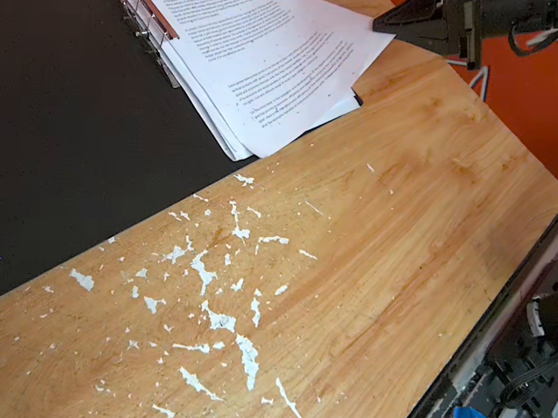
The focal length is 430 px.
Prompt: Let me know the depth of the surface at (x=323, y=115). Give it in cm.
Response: About 51.0 centimeters.

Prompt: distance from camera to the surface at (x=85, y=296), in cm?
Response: About 30.1 centimeters.

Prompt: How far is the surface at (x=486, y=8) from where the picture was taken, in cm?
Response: About 42.4 centimeters.

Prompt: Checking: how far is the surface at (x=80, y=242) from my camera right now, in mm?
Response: About 314 millimeters.

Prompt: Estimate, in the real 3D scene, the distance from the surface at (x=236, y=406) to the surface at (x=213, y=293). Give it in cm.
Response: About 8.1 centimeters.

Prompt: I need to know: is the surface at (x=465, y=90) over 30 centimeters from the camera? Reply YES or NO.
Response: YES.

